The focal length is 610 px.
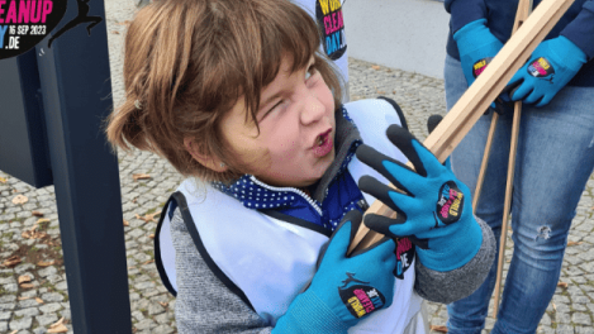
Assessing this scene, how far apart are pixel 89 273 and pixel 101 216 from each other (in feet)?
0.53

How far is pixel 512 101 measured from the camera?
6.91 feet

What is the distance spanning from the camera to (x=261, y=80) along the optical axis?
43.6 inches

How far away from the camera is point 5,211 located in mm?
3992

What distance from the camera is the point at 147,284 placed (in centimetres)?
328

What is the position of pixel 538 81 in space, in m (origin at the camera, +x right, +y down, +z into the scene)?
(0.78, -0.27, 1.94)

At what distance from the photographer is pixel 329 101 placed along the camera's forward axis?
47.3 inches

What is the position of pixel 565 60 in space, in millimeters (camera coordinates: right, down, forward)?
(846, -337, 1905)

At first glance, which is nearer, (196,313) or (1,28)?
(196,313)

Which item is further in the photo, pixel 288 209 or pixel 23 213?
pixel 23 213

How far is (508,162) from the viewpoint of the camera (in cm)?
222

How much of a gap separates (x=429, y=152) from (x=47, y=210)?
3.53 meters

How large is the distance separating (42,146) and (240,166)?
24.4 inches

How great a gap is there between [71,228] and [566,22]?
5.46ft

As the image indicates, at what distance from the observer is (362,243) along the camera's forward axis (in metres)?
1.15

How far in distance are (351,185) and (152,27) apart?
0.53m

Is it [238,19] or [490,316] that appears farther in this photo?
[490,316]

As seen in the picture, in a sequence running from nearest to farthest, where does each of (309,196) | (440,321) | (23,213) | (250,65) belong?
1. (250,65)
2. (309,196)
3. (440,321)
4. (23,213)

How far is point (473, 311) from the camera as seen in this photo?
2409 mm

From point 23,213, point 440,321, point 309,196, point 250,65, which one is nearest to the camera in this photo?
point 250,65

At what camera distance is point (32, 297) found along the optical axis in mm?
3186

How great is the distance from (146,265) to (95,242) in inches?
73.1

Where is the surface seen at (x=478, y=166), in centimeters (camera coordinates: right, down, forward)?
(67, 0, 226)
